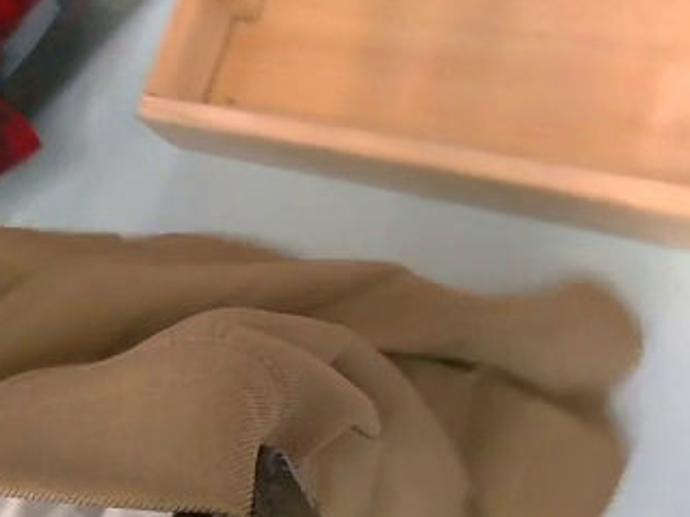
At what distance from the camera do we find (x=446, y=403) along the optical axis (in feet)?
1.43

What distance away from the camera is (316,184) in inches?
21.41

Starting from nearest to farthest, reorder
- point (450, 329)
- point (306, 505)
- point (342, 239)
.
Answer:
point (306, 505) → point (450, 329) → point (342, 239)

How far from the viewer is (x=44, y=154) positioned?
0.63 metres

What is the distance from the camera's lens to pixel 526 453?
0.43 meters

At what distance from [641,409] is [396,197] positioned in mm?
184

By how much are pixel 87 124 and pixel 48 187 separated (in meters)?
0.06

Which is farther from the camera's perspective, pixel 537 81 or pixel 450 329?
pixel 537 81

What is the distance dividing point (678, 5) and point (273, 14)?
24.9cm

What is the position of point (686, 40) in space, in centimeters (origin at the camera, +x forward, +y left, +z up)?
(48.5, -18.0, 11.4)

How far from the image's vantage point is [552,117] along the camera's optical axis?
498 mm

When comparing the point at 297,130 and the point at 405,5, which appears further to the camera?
the point at 405,5

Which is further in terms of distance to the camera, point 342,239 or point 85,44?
point 85,44

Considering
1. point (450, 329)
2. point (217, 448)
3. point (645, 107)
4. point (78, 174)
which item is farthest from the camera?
point (78, 174)

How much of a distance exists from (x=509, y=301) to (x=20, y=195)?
0.38m

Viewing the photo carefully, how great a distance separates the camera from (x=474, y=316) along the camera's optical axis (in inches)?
17.14

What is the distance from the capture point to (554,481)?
0.43 m

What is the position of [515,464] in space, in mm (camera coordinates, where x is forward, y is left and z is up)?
(428, -86, -104)

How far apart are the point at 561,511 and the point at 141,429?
0.34m

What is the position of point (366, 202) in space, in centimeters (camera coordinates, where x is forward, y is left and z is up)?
(52.8, -1.2, 3.3)

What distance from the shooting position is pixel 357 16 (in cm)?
56.5

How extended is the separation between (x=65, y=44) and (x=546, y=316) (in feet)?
1.41

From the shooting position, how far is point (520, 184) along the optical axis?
0.45 meters
